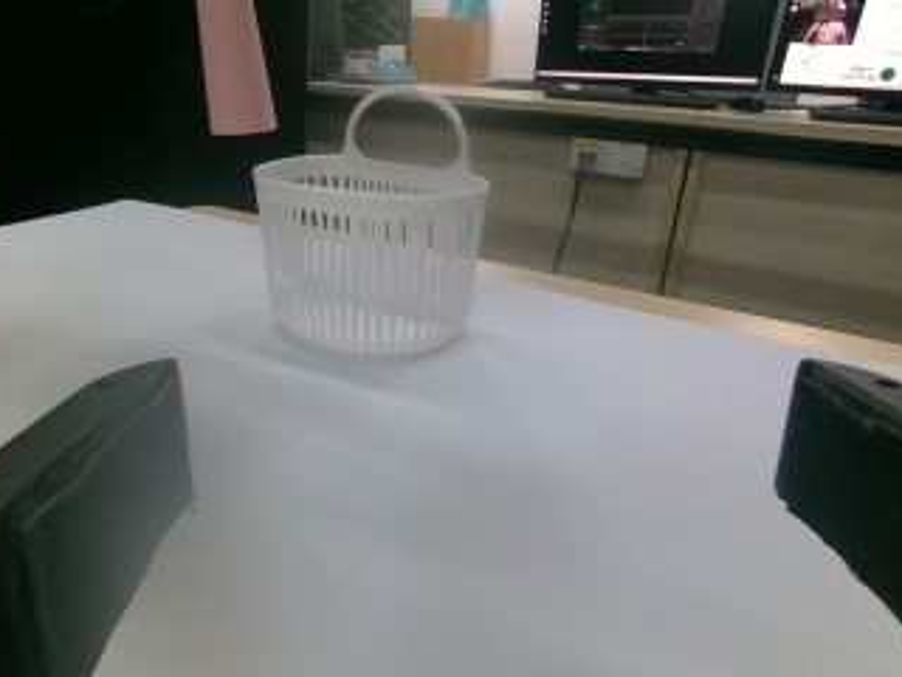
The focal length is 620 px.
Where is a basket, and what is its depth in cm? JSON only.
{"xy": [373, 224], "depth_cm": 31.0}
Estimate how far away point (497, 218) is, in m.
1.616
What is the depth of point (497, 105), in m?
1.447
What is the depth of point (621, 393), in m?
0.323
